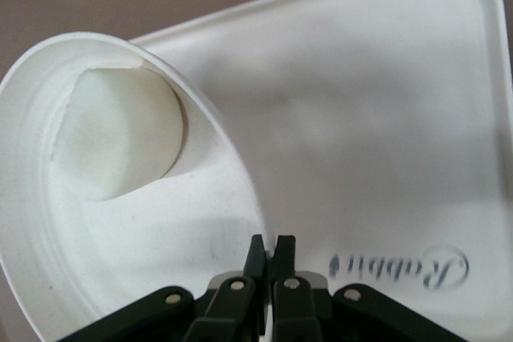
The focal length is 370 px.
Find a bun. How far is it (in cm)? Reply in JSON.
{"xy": [116, 133], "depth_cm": 16.3}
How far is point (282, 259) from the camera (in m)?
0.137
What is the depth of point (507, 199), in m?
0.192
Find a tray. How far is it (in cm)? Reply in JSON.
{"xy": [390, 139], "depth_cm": 21.2}
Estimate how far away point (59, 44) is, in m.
0.173
